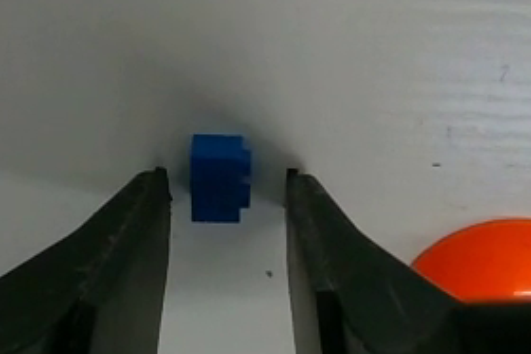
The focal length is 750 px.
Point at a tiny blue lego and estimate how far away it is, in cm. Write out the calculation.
Pixel: (219, 156)
Endpoints: (220, 135), (220, 222)
Size in pixels = 222 - 135 = 87 px
True size ≈ 1.8 cm
Depth = focal length × true size / size in pixels = 750 × 1.8 / 87 = 15.5 cm
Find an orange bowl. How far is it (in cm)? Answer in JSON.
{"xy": [512, 256], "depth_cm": 15.4}
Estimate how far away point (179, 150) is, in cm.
14.6
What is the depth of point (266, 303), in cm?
16.6
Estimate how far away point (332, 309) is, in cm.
8.0
